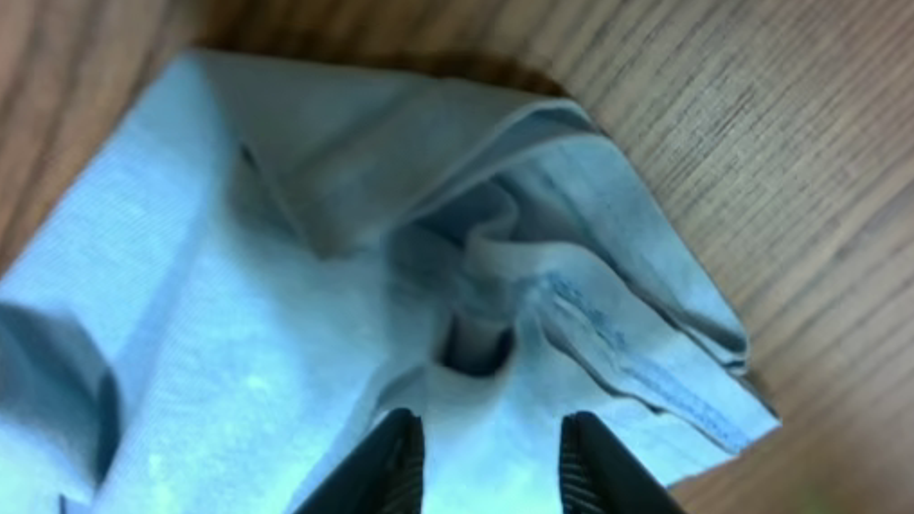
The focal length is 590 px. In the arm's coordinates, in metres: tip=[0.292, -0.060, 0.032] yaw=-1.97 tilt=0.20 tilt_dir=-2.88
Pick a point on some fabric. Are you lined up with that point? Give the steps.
Fabric: pixel (344, 245)
Where the gripper would land: (470, 303)
Offset right in the image ~ -0.024 m
Offset up in the image ~ 0.017 m
Image right, in the arm's axes = (cos(yaw), sin(yaw)) = (cos(-1.97), sin(-1.97)) = (-0.389, -0.921)
Image up, in the arm's axes = (-sin(yaw), cos(yaw)) = (0.921, -0.389)
Move = offset right * image right + offset up * image up = -0.024 * (-0.389, -0.921) + 0.017 * (0.921, -0.389) = (0.025, 0.015) m
Goal = tip + move = (0.292, -0.060) + (0.025, 0.015) = (0.317, -0.045) m
Distance to move = sqrt(0.025**2 + 0.015**2) = 0.029 m
Lined up (within 0.02 m)? 0.029 >= 0.02, so no
